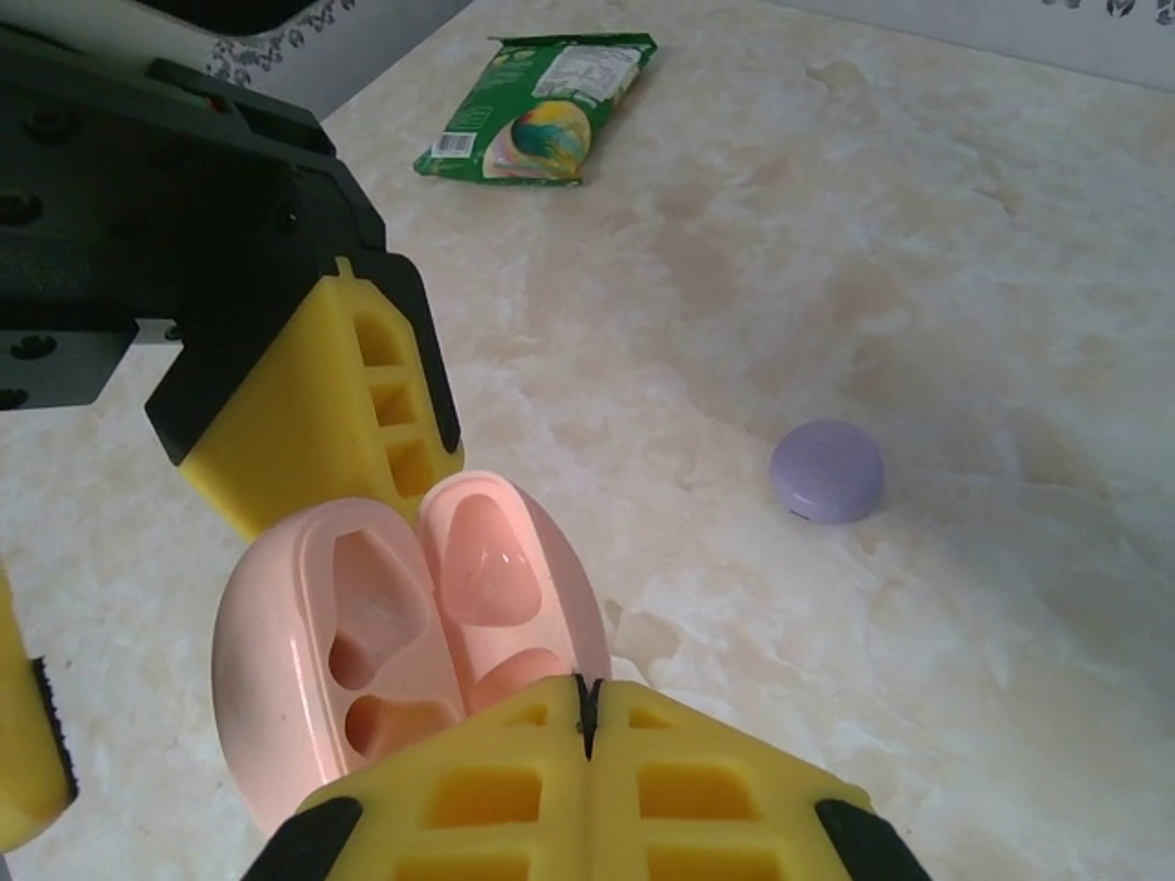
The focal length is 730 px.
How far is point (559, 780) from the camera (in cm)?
6.6
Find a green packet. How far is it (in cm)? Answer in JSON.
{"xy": [527, 123], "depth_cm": 49.3}
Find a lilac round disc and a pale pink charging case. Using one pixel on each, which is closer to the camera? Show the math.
Lilac round disc: at (827, 467), depth ≈ 31.7 cm
Pale pink charging case: at (369, 632), depth ≈ 9.3 cm
Depths: 9.3 < 31.7
Closer to the camera: pale pink charging case
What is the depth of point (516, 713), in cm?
8.0
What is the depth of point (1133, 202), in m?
0.37
